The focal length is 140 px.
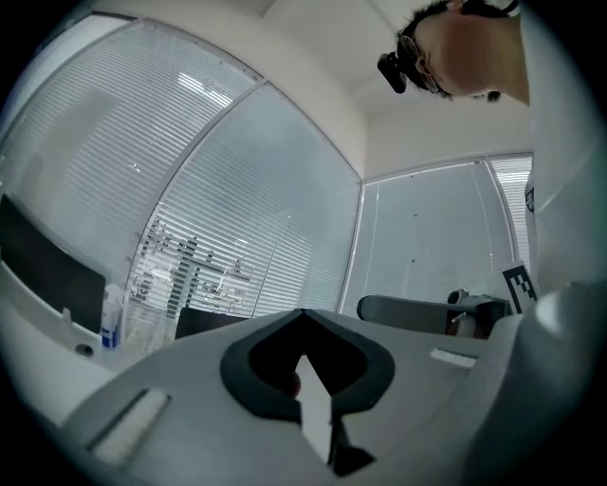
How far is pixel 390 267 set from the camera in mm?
905

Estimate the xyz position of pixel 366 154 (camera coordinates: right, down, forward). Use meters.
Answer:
(0.726, -1.008, 1.428)

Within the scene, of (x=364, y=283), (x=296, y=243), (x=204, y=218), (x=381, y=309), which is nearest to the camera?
(x=381, y=309)

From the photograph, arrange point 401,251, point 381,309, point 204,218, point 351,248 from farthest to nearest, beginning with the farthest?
point 351,248 → point 401,251 → point 204,218 → point 381,309

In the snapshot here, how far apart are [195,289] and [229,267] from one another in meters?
0.164

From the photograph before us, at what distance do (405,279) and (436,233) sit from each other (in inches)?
14.52

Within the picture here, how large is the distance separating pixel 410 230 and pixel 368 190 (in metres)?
0.582

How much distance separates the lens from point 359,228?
1198 mm

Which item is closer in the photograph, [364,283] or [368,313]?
[368,313]

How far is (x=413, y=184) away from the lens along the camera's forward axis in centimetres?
95.0

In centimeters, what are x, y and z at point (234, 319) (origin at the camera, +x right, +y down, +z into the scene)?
(-28.9, 32.8, 52.5)

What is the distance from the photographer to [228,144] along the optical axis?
528 mm

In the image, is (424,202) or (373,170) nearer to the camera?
(424,202)

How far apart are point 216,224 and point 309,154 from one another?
0.716 metres

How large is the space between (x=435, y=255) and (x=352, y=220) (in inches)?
26.64

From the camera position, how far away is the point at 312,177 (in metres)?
0.867

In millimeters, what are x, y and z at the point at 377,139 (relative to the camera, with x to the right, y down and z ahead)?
(886, -1224, 1382)

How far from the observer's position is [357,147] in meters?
1.284

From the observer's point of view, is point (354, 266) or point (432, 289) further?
point (354, 266)

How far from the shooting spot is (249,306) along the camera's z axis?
23.62 inches

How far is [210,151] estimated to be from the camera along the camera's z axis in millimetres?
480

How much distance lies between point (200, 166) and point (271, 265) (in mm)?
537

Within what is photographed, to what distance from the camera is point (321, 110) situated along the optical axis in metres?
0.943
